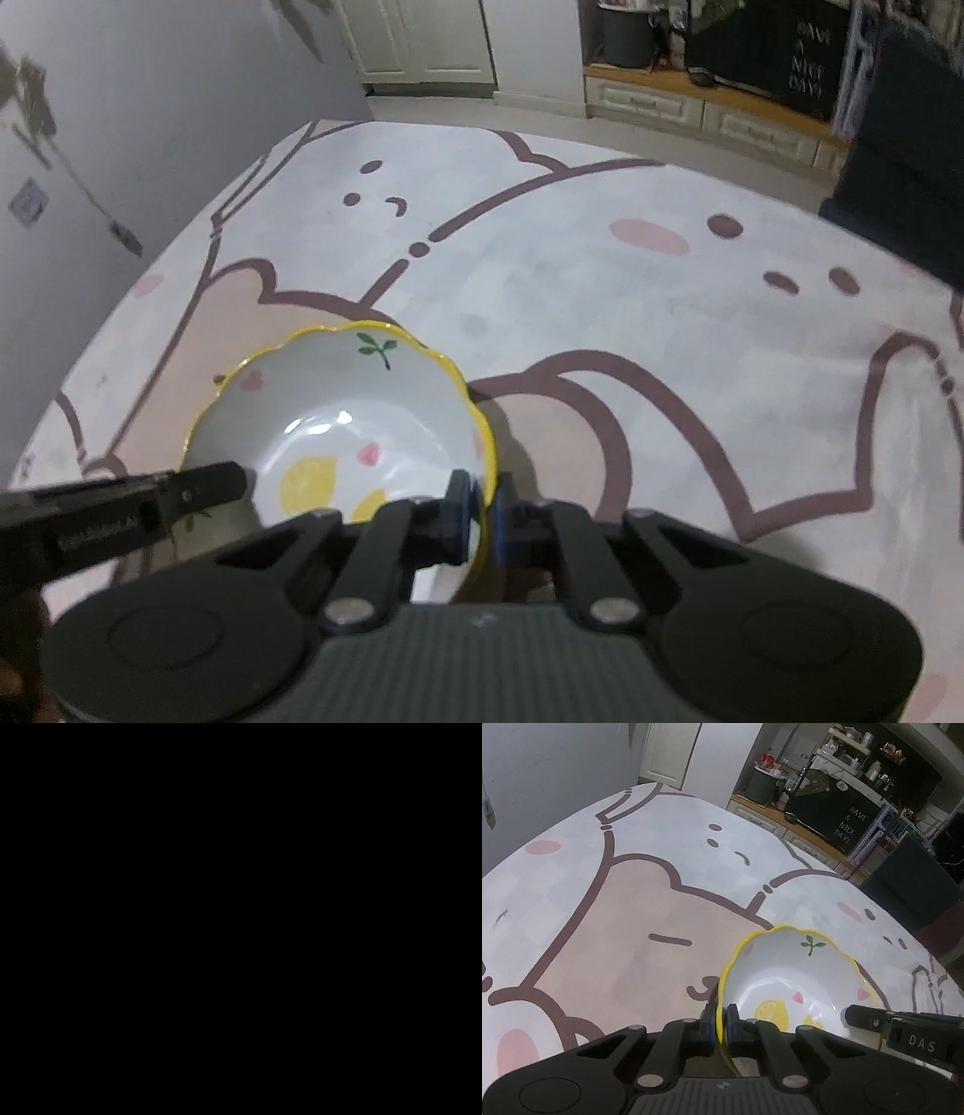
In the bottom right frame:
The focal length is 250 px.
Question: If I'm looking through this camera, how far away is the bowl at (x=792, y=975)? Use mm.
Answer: 202 millimeters from the camera.

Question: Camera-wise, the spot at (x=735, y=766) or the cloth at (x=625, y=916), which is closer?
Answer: The cloth at (x=625, y=916) is in front.

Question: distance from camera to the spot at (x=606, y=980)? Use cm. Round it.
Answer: Its depth is about 17 centimeters.

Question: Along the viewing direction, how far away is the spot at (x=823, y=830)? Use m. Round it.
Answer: 1.73 meters or so.

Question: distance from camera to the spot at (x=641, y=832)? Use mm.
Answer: Roughly 288 millimeters.

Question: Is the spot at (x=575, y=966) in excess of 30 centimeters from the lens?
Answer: no

